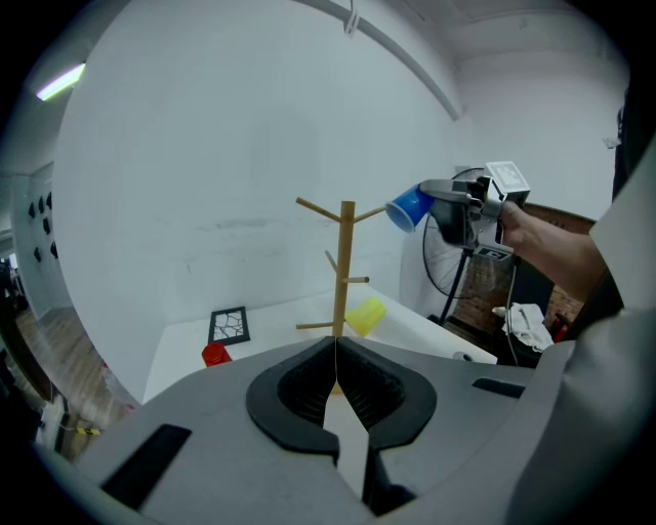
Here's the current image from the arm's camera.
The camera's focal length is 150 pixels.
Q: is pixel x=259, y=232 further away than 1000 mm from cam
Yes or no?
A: No
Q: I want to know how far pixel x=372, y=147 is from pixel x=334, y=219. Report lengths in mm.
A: Roughly 573 mm
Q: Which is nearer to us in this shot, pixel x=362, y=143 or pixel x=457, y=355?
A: Pixel x=457, y=355
